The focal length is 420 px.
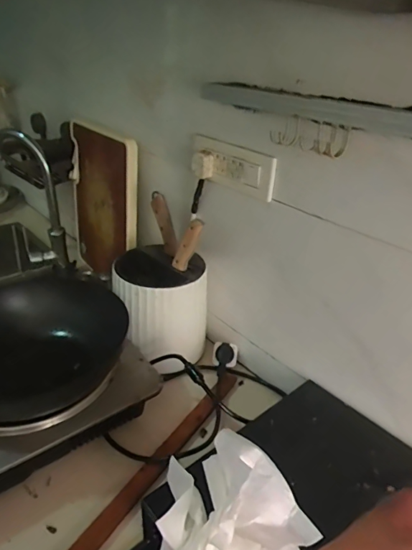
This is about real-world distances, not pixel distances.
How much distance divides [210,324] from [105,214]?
0.394 m

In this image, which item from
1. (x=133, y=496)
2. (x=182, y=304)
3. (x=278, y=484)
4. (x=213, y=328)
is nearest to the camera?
(x=278, y=484)

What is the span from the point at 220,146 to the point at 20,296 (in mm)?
450

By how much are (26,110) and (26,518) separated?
999 millimetres

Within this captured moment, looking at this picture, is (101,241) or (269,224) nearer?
(269,224)

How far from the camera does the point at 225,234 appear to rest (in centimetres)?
80.2

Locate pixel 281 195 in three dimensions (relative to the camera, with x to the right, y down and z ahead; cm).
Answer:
(12.1, -12.8, 67.3)

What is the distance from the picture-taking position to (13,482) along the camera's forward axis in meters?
0.574

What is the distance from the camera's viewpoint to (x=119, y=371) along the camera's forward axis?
698 mm

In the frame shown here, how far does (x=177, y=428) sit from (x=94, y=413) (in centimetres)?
15.0

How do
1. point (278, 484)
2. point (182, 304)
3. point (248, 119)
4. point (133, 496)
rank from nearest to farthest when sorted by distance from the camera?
point (278, 484), point (133, 496), point (248, 119), point (182, 304)

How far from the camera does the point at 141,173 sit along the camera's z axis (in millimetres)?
885

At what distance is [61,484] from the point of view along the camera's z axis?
0.631 metres

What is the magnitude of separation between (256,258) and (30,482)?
0.512 m

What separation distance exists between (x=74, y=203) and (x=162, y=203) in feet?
1.372

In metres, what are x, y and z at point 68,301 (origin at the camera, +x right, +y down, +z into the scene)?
(-0.254, 0.050, 0.769)

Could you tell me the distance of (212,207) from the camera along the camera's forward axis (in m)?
0.792

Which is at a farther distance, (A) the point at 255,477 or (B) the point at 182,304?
(B) the point at 182,304

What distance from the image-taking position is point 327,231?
62.7 cm

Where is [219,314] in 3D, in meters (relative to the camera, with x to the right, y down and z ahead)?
(0.028, 0.081, 0.864)

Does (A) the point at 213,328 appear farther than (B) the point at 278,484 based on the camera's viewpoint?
Yes

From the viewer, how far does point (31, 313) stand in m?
0.755

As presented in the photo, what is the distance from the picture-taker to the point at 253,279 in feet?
2.585
